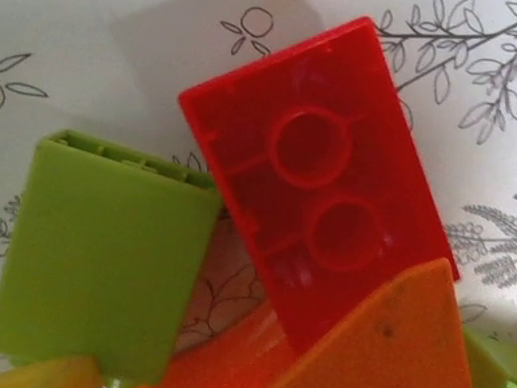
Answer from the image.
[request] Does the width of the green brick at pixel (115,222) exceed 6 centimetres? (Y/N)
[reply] N
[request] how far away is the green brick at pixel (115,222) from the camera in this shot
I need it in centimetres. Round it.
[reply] 9
